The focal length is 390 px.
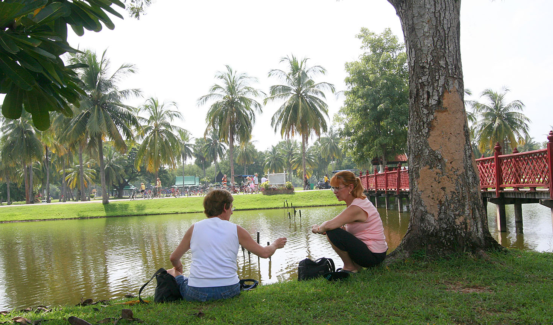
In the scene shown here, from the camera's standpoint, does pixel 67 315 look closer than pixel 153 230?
Yes

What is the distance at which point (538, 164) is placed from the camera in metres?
9.28

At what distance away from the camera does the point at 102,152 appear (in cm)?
2831

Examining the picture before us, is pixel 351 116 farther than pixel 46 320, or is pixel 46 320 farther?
pixel 351 116

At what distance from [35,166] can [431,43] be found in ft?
186

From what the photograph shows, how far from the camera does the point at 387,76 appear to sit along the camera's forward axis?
24000mm

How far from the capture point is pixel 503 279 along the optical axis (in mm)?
4016

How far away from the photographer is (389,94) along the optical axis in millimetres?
24188

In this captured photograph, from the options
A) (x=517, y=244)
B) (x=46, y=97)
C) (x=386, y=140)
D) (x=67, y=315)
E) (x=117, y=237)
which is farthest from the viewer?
(x=386, y=140)

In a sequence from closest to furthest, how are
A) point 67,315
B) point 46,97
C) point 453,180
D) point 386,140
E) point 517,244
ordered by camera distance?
point 46,97
point 67,315
point 453,180
point 517,244
point 386,140

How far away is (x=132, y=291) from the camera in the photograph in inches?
266

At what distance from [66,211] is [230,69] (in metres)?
17.5

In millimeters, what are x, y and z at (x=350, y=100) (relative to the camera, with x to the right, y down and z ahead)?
(5086, -4253, 26719)

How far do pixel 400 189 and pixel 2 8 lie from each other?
745 inches

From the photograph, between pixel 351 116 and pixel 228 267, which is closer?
pixel 228 267

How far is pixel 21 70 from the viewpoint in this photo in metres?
2.82

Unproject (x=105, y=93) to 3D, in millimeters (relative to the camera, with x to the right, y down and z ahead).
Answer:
(-12453, -5011, 28203)

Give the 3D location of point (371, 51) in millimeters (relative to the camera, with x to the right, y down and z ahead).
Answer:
(6419, -7486, 26109)

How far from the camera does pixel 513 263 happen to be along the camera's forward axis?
177 inches

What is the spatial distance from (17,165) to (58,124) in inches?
819

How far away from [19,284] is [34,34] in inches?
272

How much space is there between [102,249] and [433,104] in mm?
10458

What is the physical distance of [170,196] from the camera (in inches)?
1379
